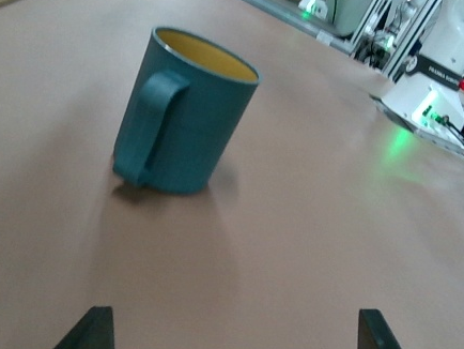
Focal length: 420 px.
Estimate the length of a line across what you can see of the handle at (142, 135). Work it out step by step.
True span: about 7.3 cm
Edges: (124, 178), (170, 72)
Apparent span = sqrt((170 - 124)^2 + (178 - 72)^2) = 116 px
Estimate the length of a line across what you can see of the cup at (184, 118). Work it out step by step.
True span: about 11.2 cm
Edges: (161, 190), (210, 42)
Apparent span = sqrt((210 - 161)^2 + (190 - 42)^2) = 156 px
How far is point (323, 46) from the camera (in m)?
1.400
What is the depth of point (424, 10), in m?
1.495
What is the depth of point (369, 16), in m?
2.195
